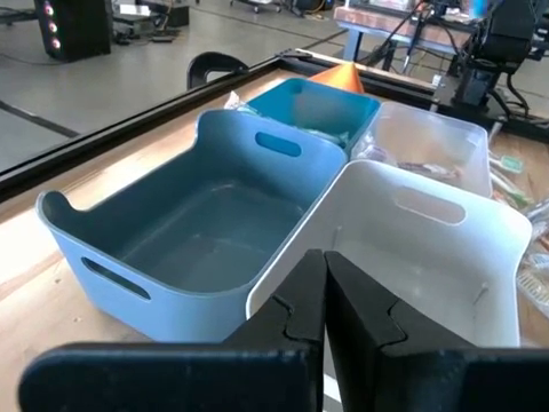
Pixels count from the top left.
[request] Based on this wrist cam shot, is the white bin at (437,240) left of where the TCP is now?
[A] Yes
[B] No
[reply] [B]
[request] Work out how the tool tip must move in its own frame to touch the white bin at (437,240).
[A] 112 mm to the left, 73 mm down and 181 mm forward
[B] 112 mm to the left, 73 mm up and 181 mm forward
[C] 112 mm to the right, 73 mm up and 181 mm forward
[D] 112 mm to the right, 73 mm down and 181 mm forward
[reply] [D]
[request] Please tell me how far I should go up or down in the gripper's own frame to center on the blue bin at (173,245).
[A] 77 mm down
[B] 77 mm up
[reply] [A]
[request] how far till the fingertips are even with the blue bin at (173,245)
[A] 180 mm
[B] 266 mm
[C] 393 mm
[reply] [A]
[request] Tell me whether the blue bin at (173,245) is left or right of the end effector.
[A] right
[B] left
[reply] [B]
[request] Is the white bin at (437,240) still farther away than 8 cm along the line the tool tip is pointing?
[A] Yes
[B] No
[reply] [A]
